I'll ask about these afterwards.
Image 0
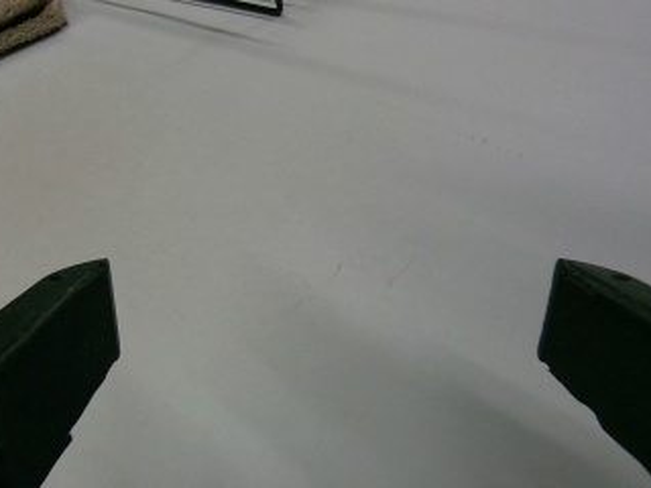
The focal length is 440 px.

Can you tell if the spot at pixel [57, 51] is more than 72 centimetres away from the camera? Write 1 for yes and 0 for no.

0

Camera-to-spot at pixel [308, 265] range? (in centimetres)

16.0 centimetres.

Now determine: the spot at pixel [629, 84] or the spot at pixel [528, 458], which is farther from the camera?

The spot at pixel [629, 84].

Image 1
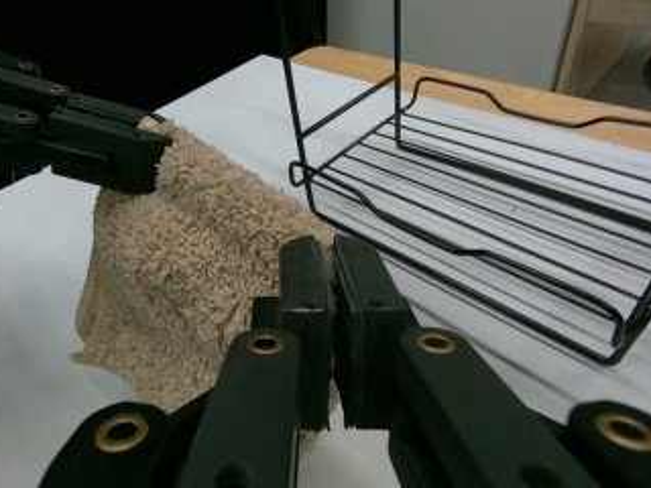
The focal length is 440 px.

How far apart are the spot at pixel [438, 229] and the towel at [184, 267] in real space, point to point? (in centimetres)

19.6 centimetres.

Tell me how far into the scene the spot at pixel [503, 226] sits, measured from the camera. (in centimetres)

29.5 centimetres.

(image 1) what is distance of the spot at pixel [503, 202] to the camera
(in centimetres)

31.2 centimetres.

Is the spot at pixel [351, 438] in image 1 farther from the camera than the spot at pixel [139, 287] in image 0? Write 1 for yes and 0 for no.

1

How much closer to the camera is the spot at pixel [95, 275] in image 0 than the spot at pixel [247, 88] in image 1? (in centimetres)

41.6 centimetres.

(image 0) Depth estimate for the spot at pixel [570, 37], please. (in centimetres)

21.6 centimetres.

